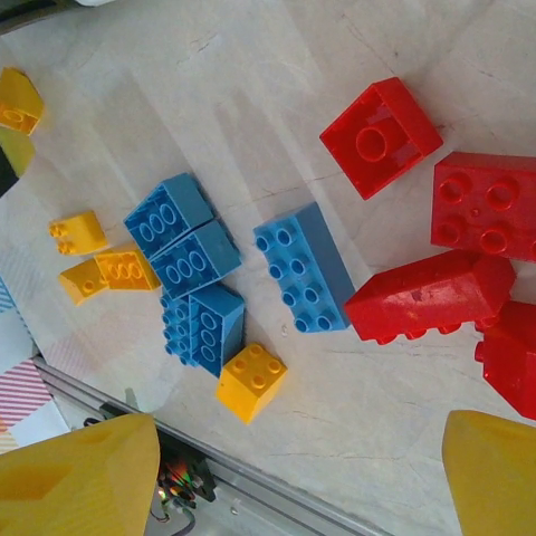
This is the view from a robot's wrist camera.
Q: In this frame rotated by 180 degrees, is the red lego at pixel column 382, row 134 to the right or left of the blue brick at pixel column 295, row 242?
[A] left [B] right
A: [A]
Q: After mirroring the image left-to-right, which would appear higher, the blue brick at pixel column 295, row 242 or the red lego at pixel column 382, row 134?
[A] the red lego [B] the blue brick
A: [A]
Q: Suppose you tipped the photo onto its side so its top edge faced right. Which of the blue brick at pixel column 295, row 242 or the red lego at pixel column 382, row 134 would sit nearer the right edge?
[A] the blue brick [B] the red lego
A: [B]
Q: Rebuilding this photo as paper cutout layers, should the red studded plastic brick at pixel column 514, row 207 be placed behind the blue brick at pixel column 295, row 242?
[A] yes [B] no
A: [B]
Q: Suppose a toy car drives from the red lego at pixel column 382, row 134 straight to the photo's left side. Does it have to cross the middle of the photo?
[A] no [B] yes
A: [B]
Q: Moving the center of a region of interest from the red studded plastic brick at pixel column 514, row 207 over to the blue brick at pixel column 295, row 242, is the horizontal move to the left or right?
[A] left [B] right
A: [A]
